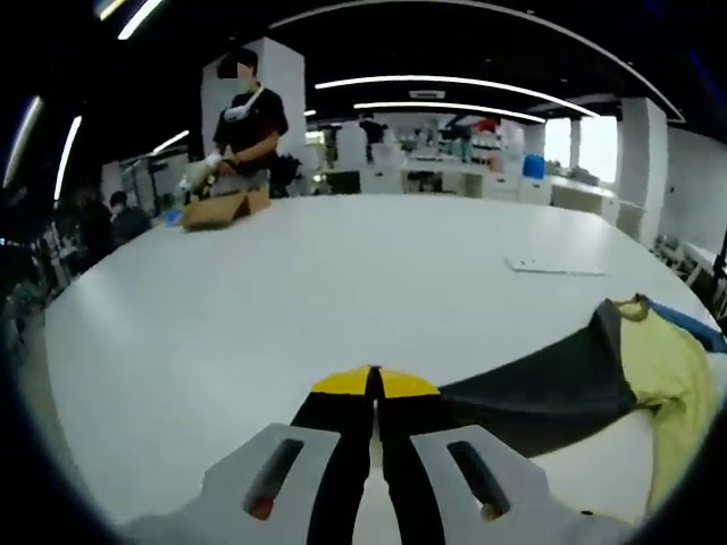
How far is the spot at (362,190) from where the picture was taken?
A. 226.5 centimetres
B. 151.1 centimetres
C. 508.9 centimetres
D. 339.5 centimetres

A.

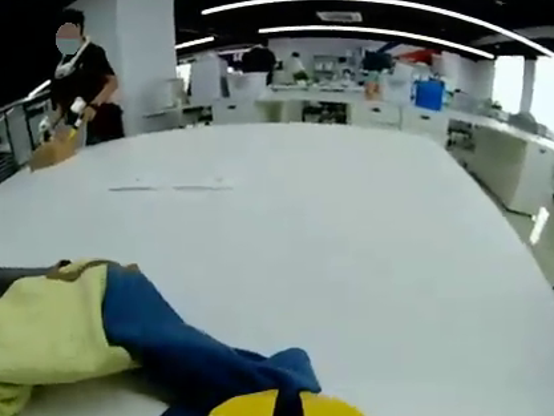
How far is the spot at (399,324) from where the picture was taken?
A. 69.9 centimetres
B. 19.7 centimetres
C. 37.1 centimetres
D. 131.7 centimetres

B.

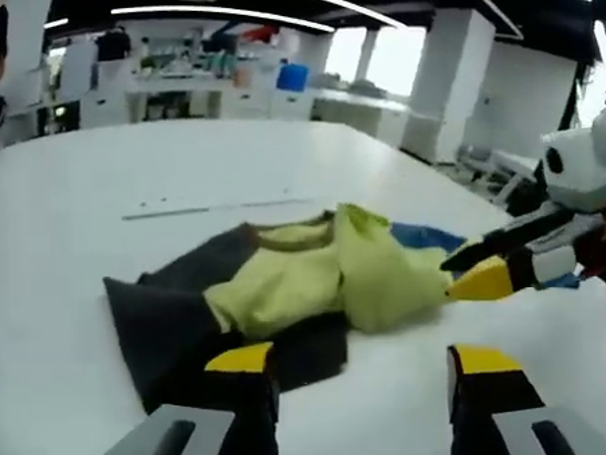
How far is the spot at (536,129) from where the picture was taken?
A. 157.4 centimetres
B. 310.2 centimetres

B.

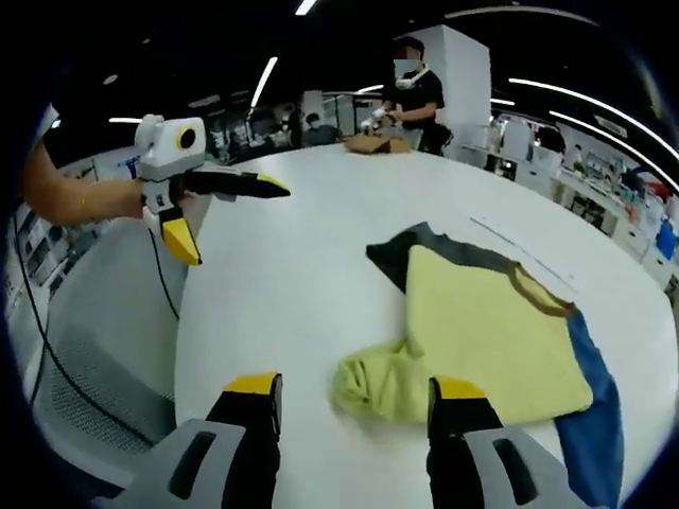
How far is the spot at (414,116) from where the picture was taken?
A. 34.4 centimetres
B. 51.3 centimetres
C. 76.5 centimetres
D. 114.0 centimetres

D.

